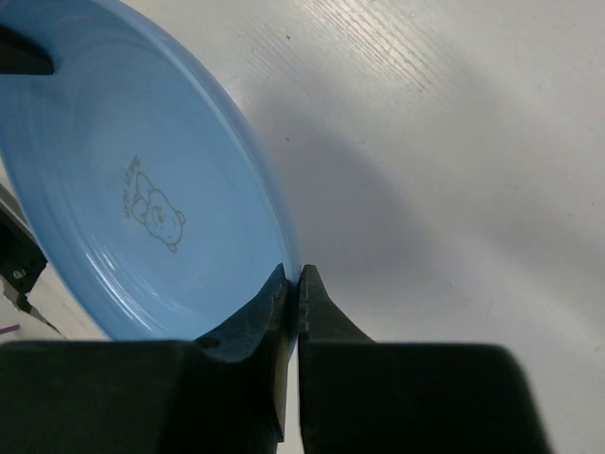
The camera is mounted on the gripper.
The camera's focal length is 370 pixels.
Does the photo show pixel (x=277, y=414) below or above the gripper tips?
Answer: Below.
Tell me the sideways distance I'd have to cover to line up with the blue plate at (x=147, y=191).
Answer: Left 7.4 centimeters.
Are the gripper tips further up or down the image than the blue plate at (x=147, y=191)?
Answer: Down.
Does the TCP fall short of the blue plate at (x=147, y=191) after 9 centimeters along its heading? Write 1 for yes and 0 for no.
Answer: 0
